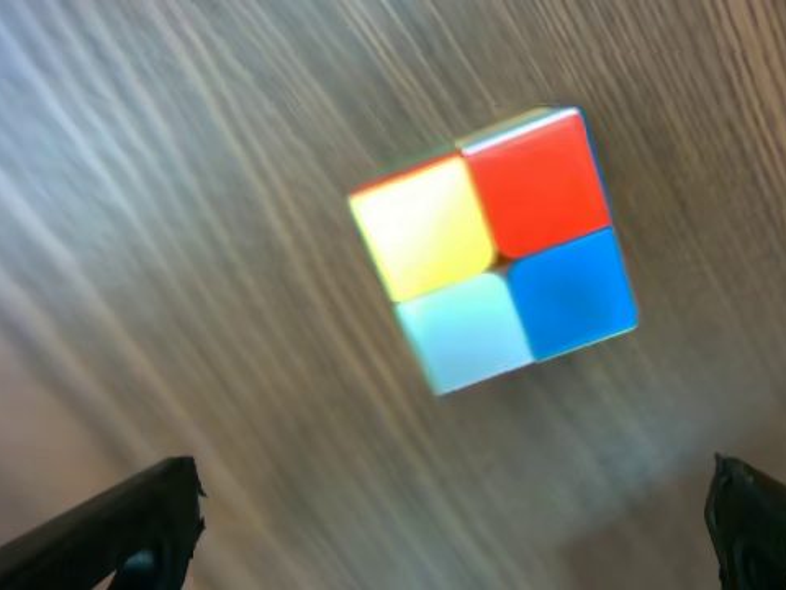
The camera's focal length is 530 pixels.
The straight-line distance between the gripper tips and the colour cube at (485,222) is 5.2 centimetres.
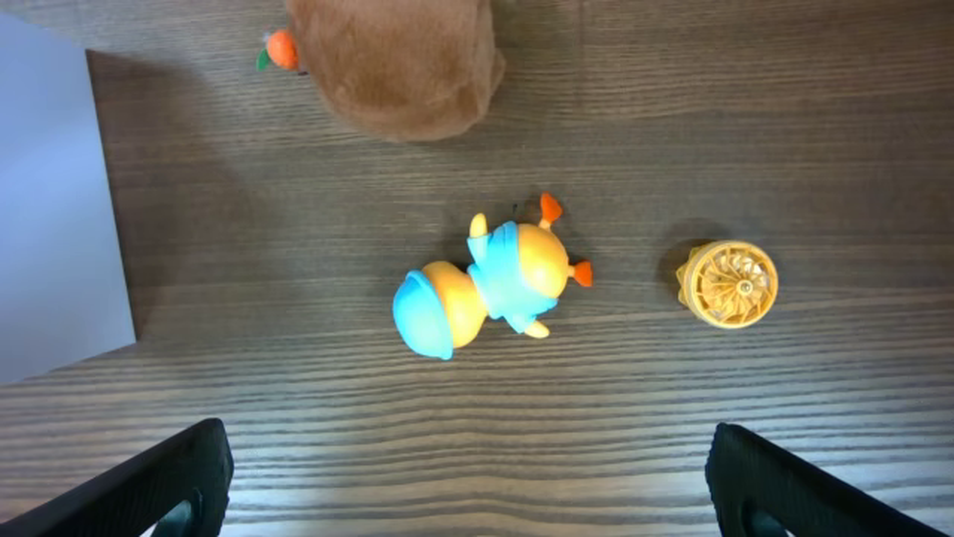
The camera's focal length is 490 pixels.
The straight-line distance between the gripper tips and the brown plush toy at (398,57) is 17.5 centimetres.
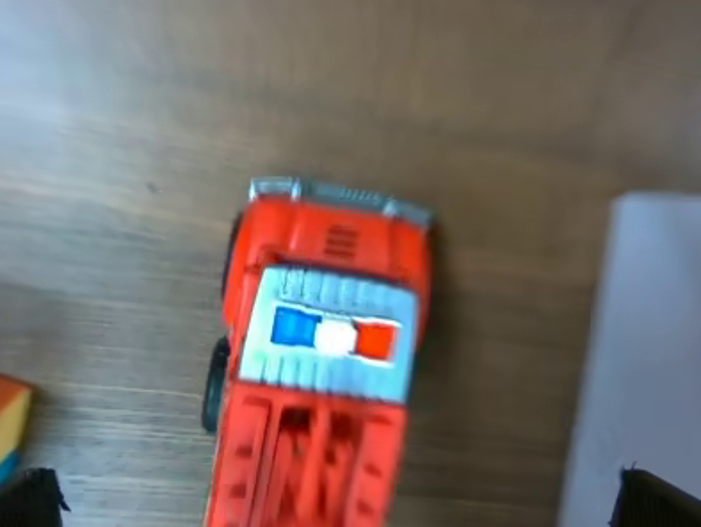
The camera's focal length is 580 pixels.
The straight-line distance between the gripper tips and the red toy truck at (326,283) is 5.9 centimetres.
